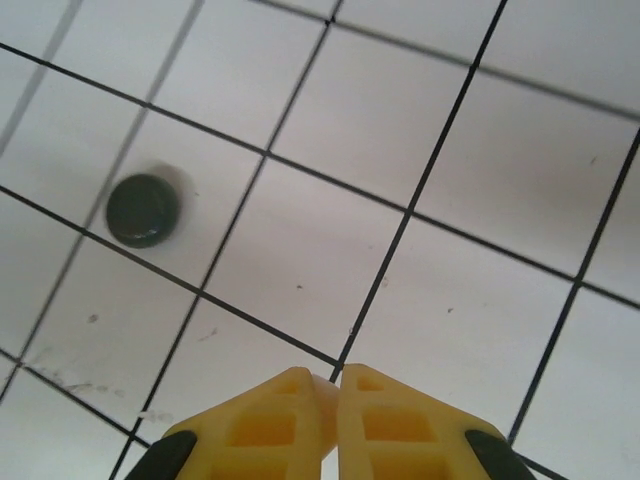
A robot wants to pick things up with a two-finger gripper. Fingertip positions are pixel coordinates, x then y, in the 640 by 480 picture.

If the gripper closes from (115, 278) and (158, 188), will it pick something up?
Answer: No

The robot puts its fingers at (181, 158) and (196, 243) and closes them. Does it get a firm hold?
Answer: No

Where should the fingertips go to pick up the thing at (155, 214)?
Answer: [[128, 263], [166, 164]]

